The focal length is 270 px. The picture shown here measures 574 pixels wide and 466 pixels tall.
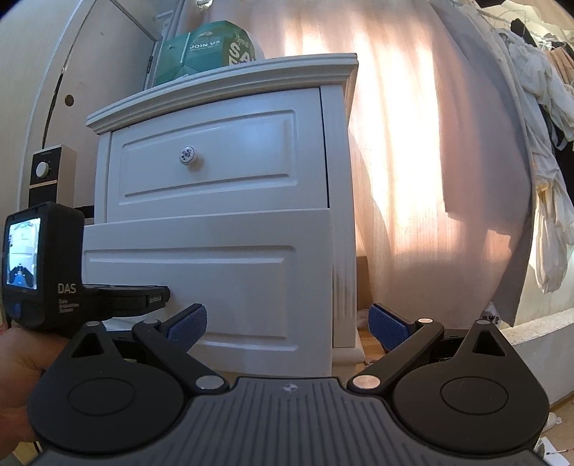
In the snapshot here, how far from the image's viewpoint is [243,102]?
36.5 cm

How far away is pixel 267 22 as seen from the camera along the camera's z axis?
2.718ft

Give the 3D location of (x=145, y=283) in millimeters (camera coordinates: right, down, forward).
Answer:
(-116, 32, 192)

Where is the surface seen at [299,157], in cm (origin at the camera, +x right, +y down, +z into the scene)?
(1.4, -12.0, 35.7)

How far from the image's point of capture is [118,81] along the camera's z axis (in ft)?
2.528

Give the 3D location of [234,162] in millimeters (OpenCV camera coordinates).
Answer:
(-80, -118, 369)

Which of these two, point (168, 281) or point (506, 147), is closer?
point (168, 281)

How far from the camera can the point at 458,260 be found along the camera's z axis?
0.750 meters

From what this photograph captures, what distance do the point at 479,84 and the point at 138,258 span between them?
1.054 m

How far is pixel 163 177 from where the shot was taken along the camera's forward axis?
0.387 meters

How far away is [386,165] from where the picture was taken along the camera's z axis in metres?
0.776

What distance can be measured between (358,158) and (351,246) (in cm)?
51.2

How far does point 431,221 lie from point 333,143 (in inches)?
23.13

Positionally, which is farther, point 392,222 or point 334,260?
point 392,222

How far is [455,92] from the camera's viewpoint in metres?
0.702

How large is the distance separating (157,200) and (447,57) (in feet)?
3.536

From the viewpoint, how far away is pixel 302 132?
35.4cm

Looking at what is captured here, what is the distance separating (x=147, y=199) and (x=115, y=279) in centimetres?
23.3

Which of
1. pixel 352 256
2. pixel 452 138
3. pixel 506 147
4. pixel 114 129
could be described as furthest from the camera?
pixel 452 138

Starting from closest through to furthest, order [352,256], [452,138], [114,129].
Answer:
[352,256] < [114,129] < [452,138]

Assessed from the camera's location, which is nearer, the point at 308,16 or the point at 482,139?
the point at 482,139

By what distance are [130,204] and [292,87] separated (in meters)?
0.330

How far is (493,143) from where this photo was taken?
0.627 meters
